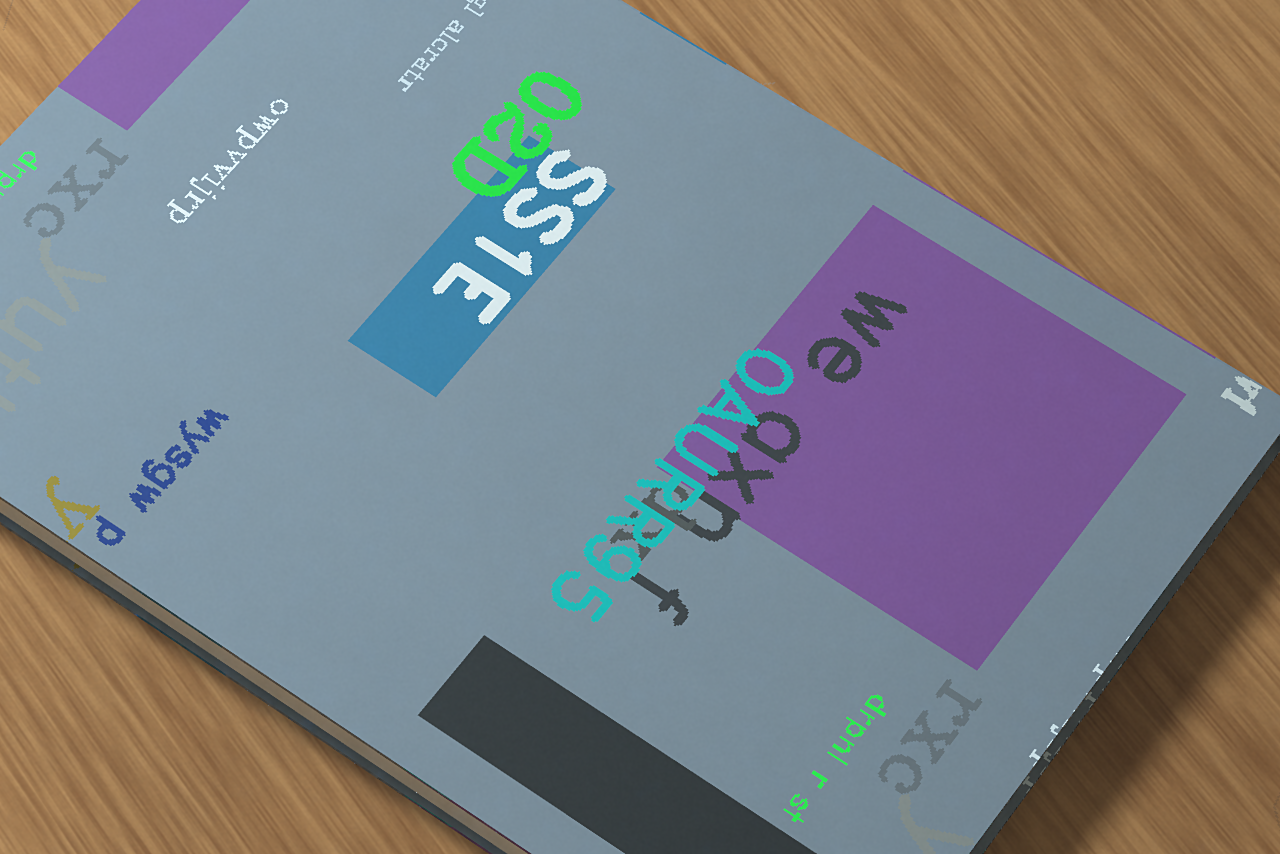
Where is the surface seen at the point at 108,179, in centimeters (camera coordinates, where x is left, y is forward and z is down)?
(9.7, 77.7, -4.5)

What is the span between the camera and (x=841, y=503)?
2.452 feet

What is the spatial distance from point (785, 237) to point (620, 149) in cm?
3.6

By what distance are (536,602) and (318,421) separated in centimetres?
5.3

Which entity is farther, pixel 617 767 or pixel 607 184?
pixel 607 184

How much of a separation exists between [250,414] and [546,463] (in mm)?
54

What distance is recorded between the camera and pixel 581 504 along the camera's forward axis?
2.448 ft

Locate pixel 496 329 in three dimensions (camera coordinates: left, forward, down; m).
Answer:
(0.026, 0.763, -0.018)

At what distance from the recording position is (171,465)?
2.453 ft

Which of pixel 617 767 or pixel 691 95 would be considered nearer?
pixel 617 767

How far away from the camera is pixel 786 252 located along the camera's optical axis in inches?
30.44

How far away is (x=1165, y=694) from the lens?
74.4cm

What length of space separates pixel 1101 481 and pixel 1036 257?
0.156 feet

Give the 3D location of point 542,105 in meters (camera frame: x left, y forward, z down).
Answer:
(0.018, 0.788, -0.060)

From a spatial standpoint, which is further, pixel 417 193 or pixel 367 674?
pixel 417 193

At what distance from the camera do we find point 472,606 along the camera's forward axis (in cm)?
73.5

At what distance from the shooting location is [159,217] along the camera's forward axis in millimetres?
773

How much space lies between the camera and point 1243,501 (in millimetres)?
764

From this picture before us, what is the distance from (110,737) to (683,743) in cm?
10.0

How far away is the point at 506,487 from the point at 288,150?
0.082 m

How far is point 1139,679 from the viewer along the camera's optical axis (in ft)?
2.445
